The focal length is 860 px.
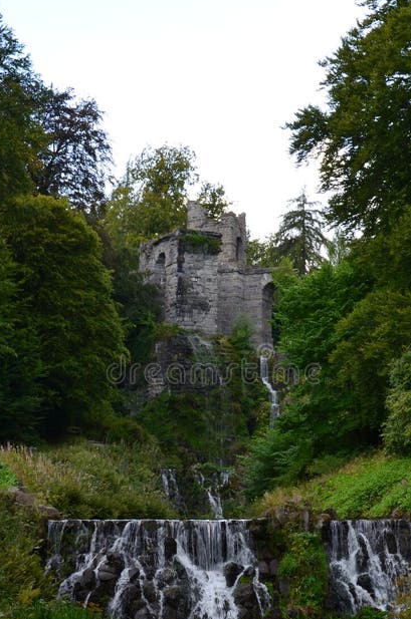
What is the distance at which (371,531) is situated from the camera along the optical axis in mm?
13984

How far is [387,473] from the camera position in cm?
1599

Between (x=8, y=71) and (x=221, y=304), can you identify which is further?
(x=221, y=304)

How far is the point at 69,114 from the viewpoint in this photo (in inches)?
1410

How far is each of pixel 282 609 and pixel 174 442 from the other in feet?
61.5

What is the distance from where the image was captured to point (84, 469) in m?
20.3

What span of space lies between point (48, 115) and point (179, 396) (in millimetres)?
12523

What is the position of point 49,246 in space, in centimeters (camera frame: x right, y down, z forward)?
(-512, -207, 2863)

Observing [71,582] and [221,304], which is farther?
[221,304]

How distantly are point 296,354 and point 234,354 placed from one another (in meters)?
16.5

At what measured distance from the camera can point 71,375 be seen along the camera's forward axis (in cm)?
2751

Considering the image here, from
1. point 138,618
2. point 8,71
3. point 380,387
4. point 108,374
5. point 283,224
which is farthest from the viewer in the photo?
point 283,224

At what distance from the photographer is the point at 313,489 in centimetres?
1806

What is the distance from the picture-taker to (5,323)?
24.2m

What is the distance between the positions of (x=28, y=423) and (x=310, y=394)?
912cm

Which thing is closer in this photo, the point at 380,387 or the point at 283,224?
the point at 380,387

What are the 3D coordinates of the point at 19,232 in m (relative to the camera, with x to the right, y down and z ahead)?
(-6.02, -2.49, 28.26)

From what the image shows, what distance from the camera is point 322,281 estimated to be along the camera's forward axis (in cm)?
2206

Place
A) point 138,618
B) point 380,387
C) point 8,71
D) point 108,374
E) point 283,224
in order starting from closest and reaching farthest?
1. point 138,618
2. point 380,387
3. point 8,71
4. point 108,374
5. point 283,224

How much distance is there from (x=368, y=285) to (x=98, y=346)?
1044 centimetres

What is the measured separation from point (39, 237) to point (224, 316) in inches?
588

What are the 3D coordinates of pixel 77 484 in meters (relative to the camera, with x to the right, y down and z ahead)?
(-2.58, 3.54, 17.31)

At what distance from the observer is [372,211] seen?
67.1 feet
